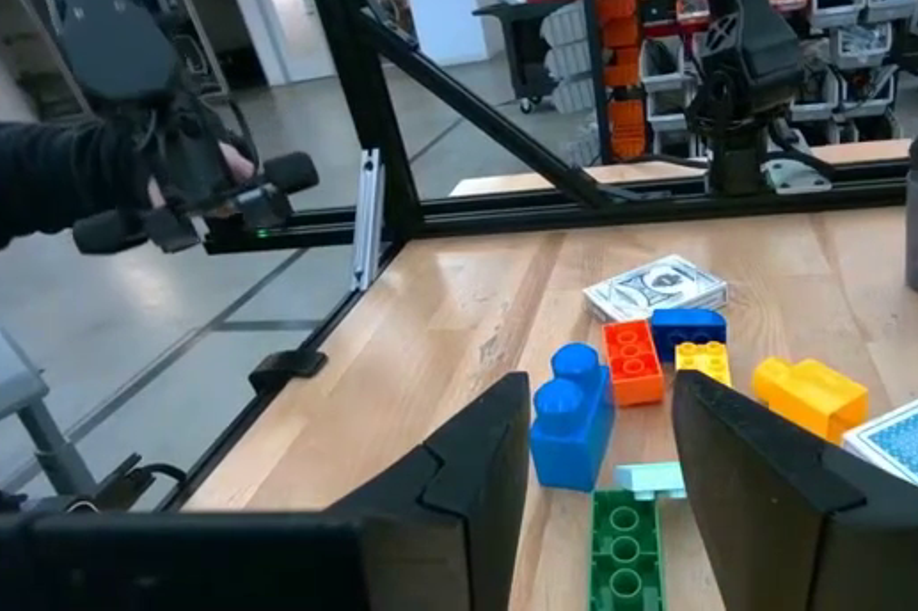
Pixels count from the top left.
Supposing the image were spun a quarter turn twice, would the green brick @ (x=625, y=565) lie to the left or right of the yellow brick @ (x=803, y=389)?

right

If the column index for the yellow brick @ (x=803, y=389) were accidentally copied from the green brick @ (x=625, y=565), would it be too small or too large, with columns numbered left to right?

too small

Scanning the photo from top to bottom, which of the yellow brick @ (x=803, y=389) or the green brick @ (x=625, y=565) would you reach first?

the yellow brick

